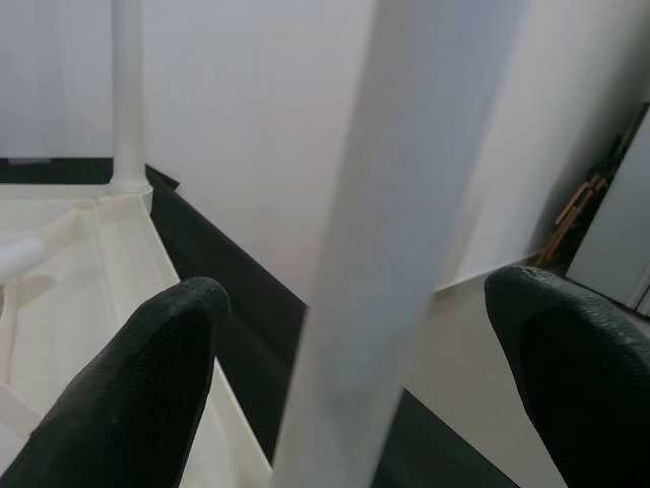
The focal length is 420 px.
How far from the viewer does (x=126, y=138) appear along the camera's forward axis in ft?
1.628

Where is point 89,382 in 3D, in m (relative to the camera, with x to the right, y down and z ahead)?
(-0.036, 0.021, 0.061)

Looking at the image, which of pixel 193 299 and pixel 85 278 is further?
pixel 85 278

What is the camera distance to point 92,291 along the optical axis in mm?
325

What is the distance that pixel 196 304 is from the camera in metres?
0.082

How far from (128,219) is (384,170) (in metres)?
0.439

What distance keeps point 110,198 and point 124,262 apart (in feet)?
0.454

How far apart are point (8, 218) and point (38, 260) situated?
0.079 metres

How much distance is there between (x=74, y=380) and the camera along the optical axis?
0.063 meters

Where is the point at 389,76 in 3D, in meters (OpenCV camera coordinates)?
(0.011, -0.030, 0.075)

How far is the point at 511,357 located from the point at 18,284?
35.2 cm

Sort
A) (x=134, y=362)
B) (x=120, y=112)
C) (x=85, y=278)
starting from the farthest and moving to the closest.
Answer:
(x=120, y=112) > (x=85, y=278) > (x=134, y=362)

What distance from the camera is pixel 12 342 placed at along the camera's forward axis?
10.21 inches

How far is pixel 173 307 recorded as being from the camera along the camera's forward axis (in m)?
0.076

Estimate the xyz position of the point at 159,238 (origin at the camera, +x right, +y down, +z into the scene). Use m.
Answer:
(-0.173, -0.002, 0.424)

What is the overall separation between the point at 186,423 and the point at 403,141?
0.064m

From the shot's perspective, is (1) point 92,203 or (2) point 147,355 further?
(1) point 92,203

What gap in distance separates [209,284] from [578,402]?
76 millimetres

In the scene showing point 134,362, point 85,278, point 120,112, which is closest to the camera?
point 134,362

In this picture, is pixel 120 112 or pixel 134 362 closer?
pixel 134 362

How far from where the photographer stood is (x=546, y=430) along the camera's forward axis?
72 millimetres

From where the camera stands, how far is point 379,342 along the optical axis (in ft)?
0.247

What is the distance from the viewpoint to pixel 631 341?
0.215ft
